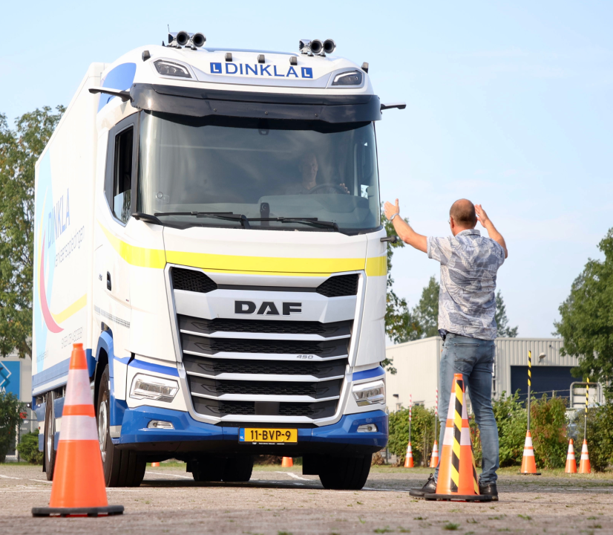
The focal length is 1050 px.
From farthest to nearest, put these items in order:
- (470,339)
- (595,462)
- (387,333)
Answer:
(387,333)
(595,462)
(470,339)

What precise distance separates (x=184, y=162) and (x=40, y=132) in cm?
3334

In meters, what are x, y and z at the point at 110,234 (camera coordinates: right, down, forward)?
(-1.88, -0.32, 10.02)

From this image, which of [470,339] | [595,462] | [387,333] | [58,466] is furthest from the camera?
[387,333]

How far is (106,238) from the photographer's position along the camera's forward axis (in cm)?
1016

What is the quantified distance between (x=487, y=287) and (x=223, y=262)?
2472mm

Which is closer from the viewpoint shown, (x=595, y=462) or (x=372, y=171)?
(x=372, y=171)

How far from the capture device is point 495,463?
792cm

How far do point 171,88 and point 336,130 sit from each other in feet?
5.31

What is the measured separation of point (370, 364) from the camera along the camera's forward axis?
31.9 ft

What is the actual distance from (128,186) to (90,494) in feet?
13.2

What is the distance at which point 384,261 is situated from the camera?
9875 millimetres

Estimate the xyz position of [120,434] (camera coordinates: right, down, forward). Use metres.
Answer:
(-1.69, 1.51, 9.50)

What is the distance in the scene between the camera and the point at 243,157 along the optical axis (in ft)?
32.0

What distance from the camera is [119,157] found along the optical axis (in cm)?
1012

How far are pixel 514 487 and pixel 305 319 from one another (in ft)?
13.4

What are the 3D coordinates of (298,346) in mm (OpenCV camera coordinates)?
(-71, 715, 9477)

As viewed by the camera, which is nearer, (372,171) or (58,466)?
(58,466)

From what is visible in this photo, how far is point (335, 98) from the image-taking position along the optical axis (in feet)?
32.8

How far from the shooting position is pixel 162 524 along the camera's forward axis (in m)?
5.72

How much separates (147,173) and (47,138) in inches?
1287

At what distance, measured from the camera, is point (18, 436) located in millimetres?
37906

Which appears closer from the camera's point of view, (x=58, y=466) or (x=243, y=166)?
(x=58, y=466)
